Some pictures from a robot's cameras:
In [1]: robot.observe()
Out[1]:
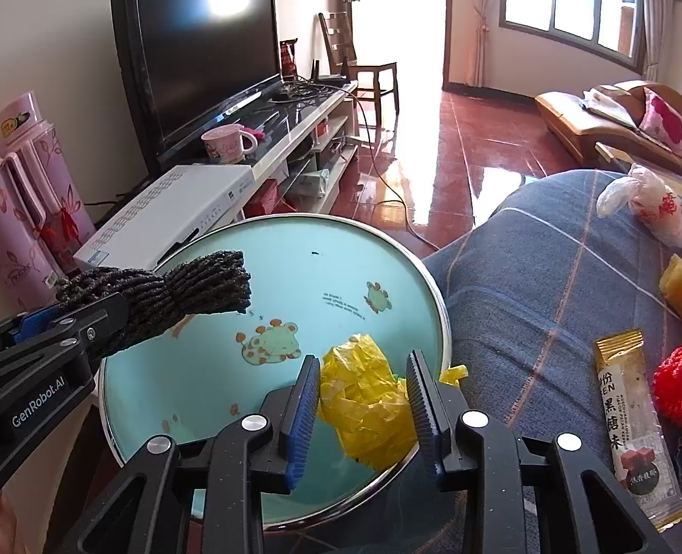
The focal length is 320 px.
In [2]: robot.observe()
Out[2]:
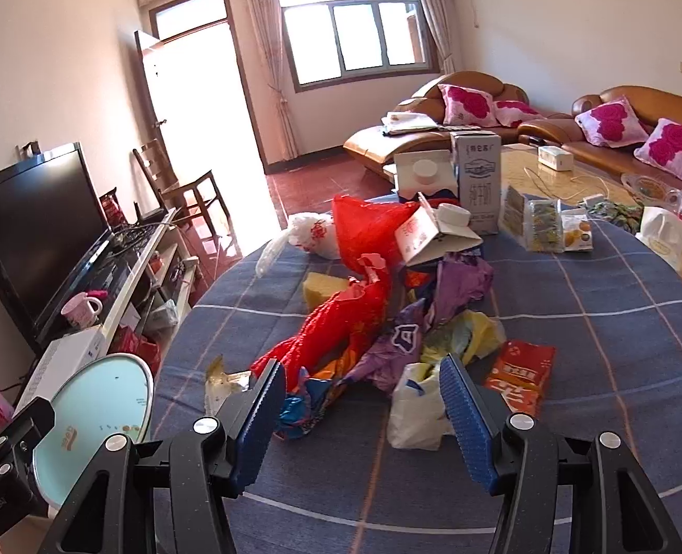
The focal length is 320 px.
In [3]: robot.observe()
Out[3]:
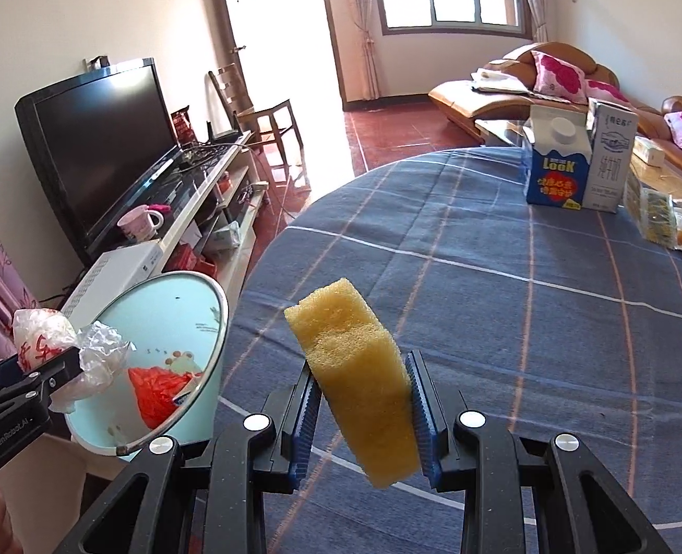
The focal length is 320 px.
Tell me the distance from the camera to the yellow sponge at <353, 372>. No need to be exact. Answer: 10 cm
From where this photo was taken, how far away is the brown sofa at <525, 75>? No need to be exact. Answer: 184 cm
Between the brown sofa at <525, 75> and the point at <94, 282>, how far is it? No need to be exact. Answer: 283 cm
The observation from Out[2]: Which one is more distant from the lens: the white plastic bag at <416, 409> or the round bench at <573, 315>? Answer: The round bench
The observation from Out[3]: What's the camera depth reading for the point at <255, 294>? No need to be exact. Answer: 27 cm
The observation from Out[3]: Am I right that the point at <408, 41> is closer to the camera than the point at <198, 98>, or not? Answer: No
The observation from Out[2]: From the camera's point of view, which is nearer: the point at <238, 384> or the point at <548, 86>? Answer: The point at <238, 384>
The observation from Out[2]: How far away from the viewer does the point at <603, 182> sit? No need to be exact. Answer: 78 cm
